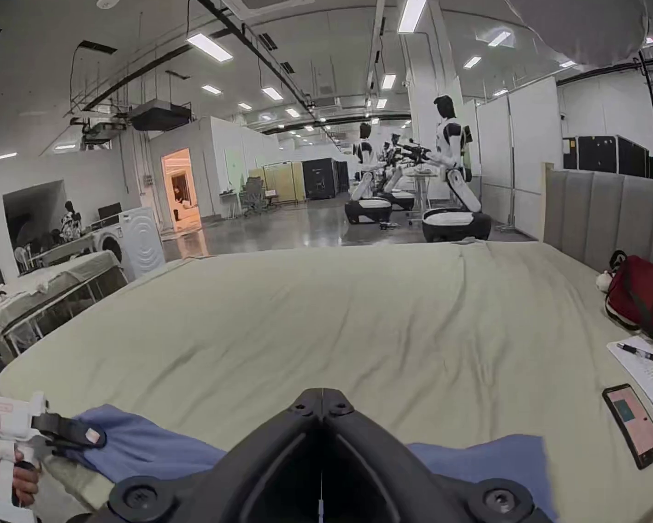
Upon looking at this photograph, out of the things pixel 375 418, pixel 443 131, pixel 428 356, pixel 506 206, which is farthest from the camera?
pixel 506 206

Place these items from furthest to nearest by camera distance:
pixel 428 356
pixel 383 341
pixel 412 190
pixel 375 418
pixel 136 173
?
pixel 136 173 > pixel 412 190 > pixel 383 341 > pixel 428 356 > pixel 375 418

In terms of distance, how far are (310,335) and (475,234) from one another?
2347 millimetres

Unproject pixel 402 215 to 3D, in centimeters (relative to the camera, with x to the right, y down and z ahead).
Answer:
(130.7, -81.0, 435.7)

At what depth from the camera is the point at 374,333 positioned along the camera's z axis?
1.657 ft

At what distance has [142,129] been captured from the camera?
213.40 inches

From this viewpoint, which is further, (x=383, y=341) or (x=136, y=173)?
(x=136, y=173)

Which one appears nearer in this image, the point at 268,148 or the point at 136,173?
the point at 136,173

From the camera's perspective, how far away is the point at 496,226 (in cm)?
301.2

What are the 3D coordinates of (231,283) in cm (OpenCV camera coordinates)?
(-33.1, 7.5, 86.6)

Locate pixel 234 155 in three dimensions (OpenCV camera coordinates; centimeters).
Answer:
(-275.8, -324.7, 725.7)

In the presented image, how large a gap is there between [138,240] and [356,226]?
3.01 m

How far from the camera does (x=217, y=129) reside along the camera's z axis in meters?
6.43

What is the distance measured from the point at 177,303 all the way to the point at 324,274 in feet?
1.62

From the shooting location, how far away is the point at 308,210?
6345 millimetres

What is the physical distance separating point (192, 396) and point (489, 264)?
36.12 inches

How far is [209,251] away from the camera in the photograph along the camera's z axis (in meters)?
3.71

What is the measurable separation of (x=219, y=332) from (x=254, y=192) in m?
6.59

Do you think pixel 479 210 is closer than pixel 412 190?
Yes

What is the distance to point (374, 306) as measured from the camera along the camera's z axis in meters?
0.61

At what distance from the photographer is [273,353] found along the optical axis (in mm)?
473

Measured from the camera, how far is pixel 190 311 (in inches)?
27.16

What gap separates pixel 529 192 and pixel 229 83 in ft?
27.30
